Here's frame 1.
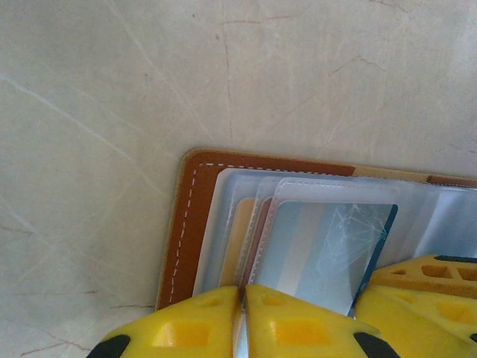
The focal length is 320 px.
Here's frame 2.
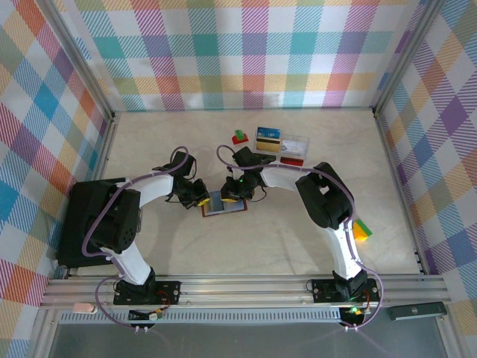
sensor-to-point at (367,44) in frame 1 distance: 8.8 centimeters
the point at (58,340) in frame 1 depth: 8.3 centimeters
